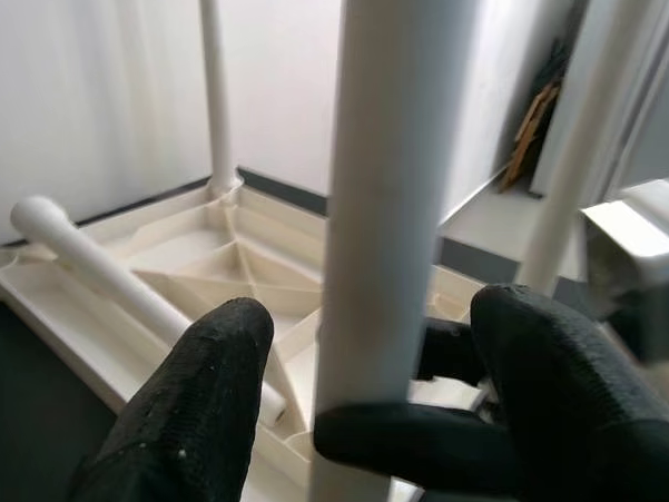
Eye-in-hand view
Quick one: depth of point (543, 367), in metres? 0.071
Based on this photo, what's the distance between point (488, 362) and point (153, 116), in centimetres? 68.1
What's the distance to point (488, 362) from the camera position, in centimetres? 9.7
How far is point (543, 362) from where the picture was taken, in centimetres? 7.1
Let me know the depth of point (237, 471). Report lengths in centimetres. 7.4
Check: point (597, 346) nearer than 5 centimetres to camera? no
